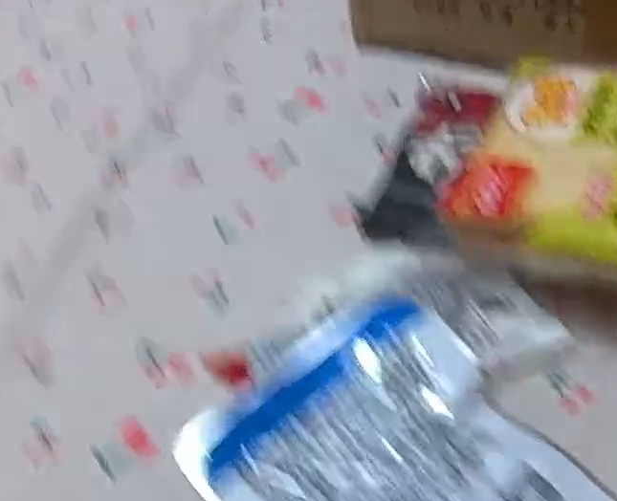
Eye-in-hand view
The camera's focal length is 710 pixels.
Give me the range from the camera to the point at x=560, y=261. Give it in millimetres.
178 mm.
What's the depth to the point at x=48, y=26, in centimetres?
36.3 cm.
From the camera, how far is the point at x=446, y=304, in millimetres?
192 mm.
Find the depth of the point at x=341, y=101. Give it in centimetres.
28.2 cm.
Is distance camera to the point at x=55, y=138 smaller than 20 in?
Yep.
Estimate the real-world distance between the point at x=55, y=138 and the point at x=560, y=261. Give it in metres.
0.214 m.
